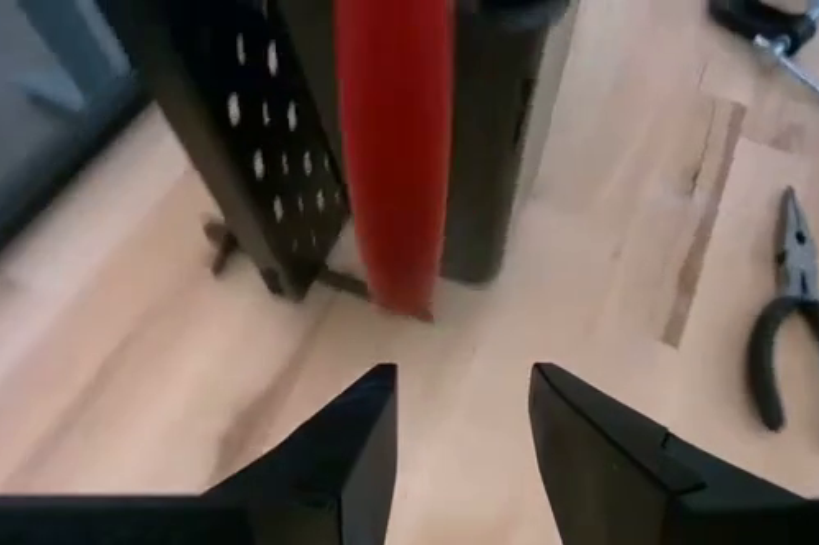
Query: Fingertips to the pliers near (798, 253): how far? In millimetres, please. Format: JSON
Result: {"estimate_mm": 274}
